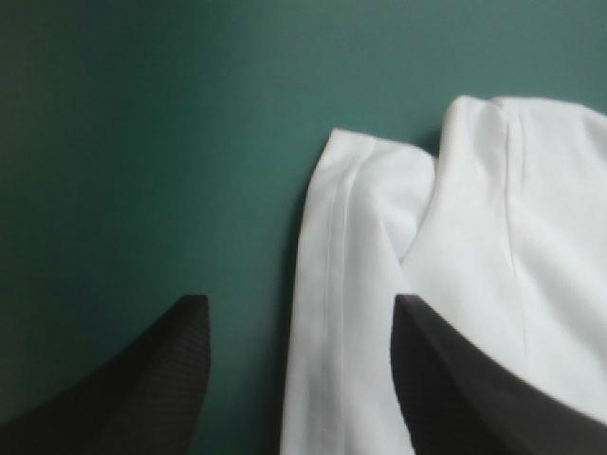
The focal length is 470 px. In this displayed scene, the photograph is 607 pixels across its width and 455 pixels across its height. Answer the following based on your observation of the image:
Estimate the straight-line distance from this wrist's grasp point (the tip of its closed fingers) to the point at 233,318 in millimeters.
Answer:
76

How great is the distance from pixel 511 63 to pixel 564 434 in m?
0.264

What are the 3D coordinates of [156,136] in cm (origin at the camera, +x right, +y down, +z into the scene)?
(-6.3, -3.0, 20.8)

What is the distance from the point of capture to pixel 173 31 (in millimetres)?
230

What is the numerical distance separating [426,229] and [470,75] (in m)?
0.105

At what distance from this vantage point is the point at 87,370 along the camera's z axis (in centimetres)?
17.0

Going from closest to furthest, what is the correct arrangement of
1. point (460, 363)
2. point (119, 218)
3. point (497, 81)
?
point (460, 363) → point (119, 218) → point (497, 81)

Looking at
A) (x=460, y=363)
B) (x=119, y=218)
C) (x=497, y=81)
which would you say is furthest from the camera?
(x=497, y=81)

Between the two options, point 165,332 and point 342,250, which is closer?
point 165,332

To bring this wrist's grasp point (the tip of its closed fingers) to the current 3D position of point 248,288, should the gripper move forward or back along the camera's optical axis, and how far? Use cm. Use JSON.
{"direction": "forward", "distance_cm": 7.5}

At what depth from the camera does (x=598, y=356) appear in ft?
0.718

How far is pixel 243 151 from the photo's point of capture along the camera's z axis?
21.6 centimetres

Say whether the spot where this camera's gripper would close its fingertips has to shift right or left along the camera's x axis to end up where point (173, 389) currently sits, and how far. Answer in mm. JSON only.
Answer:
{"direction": "left", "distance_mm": 26}

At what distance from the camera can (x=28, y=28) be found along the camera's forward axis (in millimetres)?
212

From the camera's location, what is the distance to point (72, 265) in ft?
0.594

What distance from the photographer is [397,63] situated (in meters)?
0.260

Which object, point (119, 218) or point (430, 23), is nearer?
point (119, 218)

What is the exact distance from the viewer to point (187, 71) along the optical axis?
0.224m

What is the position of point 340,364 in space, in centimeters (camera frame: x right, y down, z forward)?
(1.7, 6.5, 19.0)

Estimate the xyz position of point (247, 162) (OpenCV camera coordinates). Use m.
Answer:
(-0.024, -0.019, 0.215)

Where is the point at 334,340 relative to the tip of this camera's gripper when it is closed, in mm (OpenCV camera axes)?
(13, 25, 73)

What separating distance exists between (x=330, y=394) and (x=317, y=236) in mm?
65

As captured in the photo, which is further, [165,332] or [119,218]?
[119,218]

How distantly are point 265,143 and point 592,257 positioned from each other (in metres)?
0.173

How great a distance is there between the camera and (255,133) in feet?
0.726

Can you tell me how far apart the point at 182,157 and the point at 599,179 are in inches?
8.78

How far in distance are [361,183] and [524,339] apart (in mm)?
102
